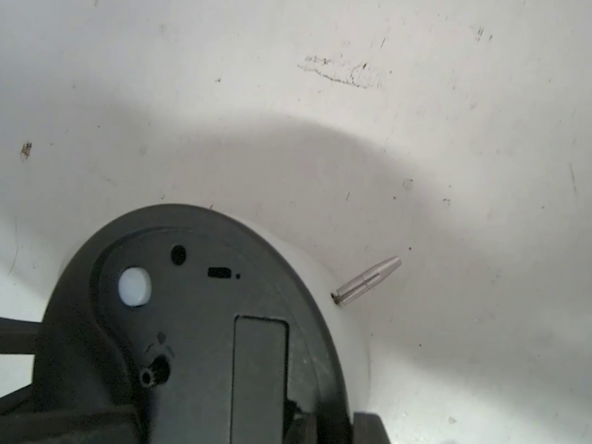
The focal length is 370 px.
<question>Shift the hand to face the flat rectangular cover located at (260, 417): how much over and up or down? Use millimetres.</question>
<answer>10 to the left, 0 up</answer>
